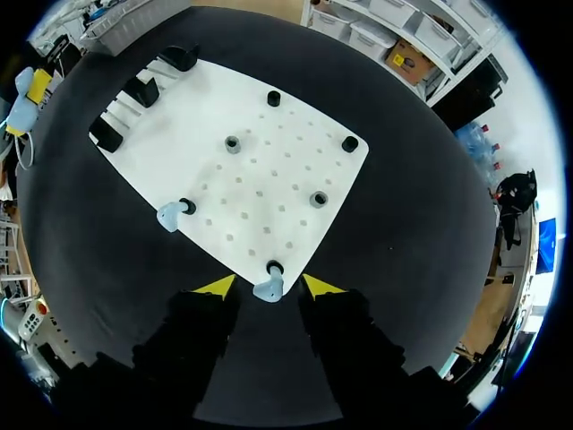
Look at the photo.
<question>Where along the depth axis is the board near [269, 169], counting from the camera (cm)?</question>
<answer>15 cm.</answer>
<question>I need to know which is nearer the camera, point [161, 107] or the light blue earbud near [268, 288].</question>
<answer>The light blue earbud near [268, 288].</answer>
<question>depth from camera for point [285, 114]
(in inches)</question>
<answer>6 in.</answer>
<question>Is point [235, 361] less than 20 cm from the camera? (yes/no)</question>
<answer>Yes.</answer>
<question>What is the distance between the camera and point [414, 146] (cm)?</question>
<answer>17 cm.</answer>
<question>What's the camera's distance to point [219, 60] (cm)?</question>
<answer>17 cm.</answer>
